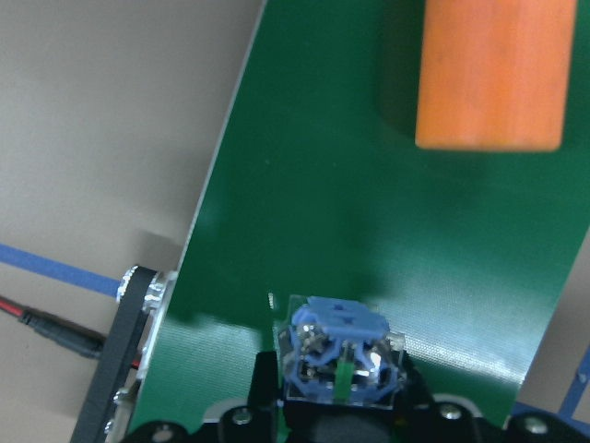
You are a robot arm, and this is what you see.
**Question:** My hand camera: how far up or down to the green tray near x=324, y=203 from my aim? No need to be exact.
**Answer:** up: 64 mm

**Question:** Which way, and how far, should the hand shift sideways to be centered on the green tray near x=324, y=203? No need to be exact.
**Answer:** left: 2 mm

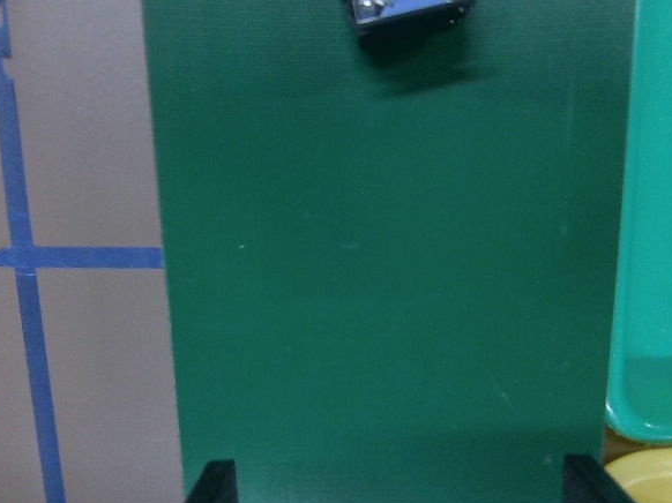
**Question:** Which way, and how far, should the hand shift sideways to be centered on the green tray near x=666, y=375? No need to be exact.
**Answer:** right: 134 mm

